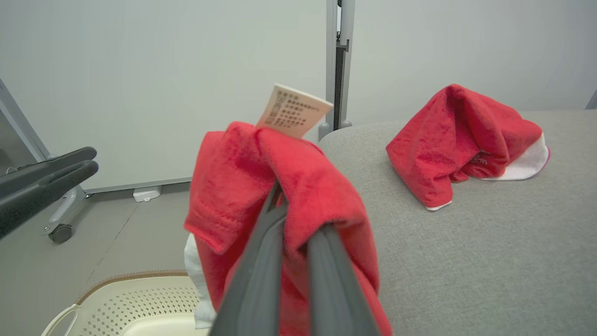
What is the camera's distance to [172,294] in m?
0.479

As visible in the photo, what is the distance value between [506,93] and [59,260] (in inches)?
63.23

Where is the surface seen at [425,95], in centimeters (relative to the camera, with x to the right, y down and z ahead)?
(44.4, -24.2, 76.7)

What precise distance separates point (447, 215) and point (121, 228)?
0.937m

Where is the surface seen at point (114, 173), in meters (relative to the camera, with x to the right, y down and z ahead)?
(-0.657, 0.026, 0.807)

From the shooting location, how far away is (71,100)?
25.58 inches

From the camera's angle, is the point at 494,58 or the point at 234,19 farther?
the point at 494,58

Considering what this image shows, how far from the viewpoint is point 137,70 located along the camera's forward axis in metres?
0.628

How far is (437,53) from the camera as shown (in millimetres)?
685

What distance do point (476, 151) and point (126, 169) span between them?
99.1cm

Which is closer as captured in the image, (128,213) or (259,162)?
(259,162)

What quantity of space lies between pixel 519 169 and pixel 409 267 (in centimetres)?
23.7

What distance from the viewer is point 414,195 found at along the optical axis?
303 mm

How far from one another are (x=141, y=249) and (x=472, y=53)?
1.208 meters

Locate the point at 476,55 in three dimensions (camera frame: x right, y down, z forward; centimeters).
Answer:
(57.9, -35.5, 69.7)

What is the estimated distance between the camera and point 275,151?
7.9 cm

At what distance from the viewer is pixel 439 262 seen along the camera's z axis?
0.227 meters

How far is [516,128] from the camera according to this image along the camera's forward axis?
280mm

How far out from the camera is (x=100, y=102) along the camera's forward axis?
664mm

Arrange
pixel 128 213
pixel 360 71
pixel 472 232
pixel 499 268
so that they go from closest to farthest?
pixel 499 268 < pixel 472 232 < pixel 360 71 < pixel 128 213

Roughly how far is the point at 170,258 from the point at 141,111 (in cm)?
45.7

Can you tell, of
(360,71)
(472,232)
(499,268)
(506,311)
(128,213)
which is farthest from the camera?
(128,213)
